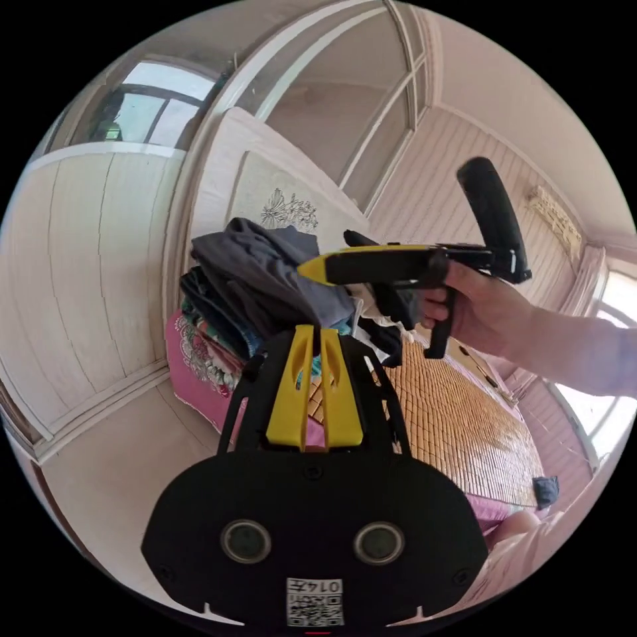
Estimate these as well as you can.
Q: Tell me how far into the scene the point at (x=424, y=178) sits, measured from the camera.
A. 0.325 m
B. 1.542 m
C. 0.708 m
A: B
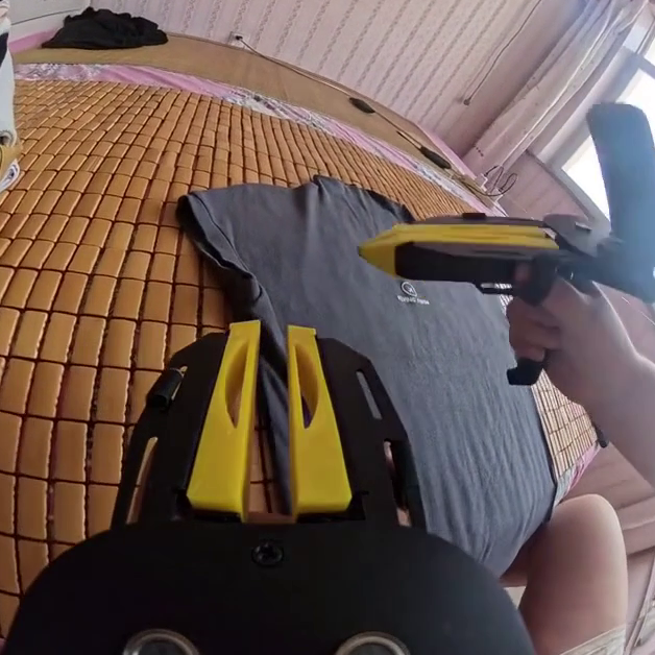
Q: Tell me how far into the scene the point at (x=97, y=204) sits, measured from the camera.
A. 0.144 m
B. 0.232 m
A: B
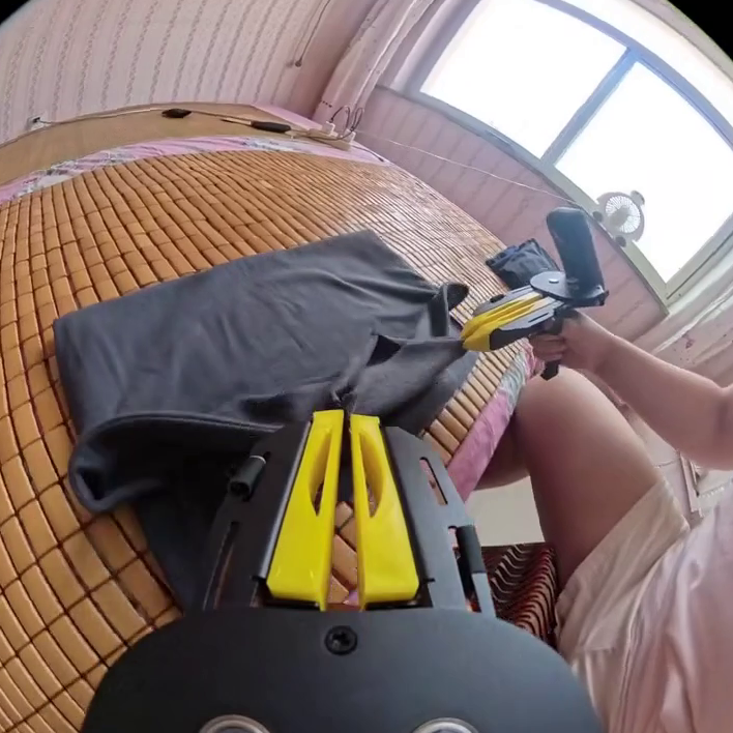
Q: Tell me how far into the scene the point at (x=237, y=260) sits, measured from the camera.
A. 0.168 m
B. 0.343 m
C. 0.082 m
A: B
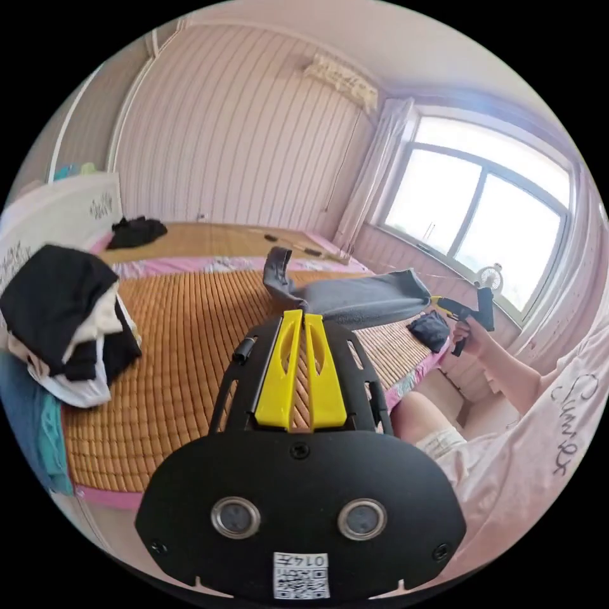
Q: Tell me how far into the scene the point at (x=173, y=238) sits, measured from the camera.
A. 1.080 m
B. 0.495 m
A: A
